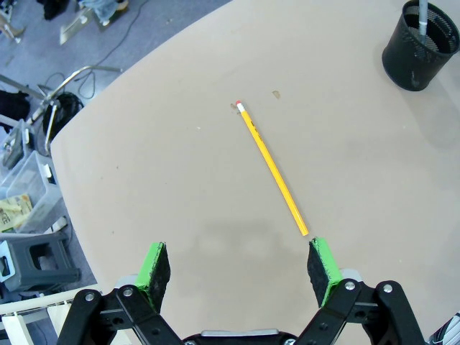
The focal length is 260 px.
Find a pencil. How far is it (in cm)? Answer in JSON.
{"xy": [272, 168], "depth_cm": 30.5}
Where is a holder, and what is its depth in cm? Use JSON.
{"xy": [422, 45], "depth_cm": 19.4}
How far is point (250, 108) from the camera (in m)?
0.33
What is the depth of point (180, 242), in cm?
32.5
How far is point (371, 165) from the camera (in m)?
0.28
